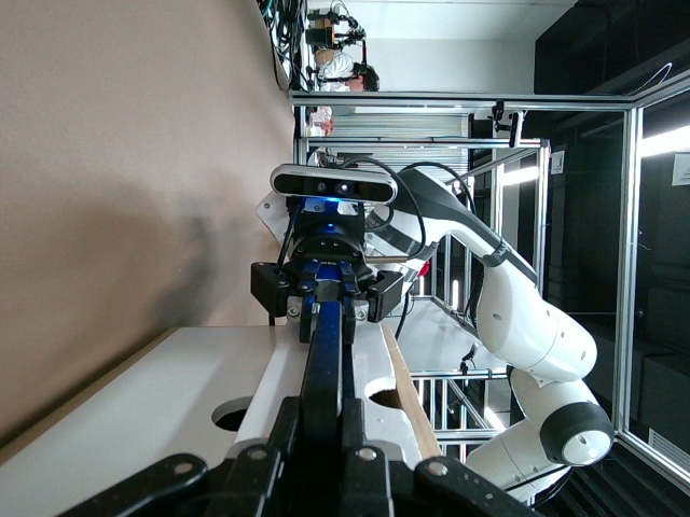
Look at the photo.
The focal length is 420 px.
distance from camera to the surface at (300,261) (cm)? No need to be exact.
35 cm, roughly.
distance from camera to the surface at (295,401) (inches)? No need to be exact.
Approximately 6 in.
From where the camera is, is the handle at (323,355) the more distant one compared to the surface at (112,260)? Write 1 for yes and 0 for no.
0
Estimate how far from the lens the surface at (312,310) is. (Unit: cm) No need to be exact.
28 cm.
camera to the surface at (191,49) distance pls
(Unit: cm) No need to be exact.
It's 46 cm away.
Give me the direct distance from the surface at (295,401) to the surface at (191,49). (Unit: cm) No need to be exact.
It's about 45 cm.
